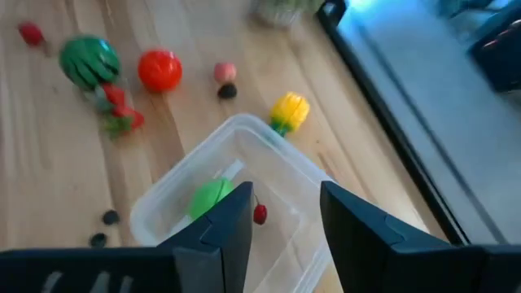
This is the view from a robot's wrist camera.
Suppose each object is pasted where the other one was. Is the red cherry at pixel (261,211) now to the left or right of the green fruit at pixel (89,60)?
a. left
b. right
a. left
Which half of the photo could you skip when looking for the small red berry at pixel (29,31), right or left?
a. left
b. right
b. right
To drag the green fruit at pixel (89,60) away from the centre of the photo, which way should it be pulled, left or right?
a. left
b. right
a. left
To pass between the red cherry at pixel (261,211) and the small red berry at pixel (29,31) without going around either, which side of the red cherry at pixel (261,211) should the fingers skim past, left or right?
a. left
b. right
a. left
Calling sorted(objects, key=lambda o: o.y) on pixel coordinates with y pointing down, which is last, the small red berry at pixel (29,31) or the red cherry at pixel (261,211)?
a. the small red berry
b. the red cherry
b. the red cherry
